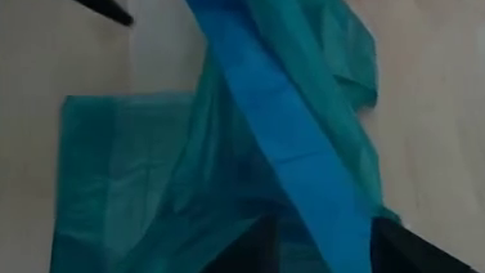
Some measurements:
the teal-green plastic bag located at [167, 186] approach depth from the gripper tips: 0.14 m
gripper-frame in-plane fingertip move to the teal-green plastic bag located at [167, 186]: Left: 0.09 m; down: 0.05 m
